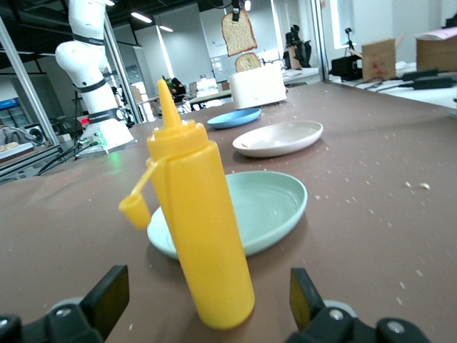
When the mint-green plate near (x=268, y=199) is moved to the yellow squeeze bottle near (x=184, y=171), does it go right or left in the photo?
Left
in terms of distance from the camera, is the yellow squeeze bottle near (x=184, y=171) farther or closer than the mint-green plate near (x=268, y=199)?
Closer
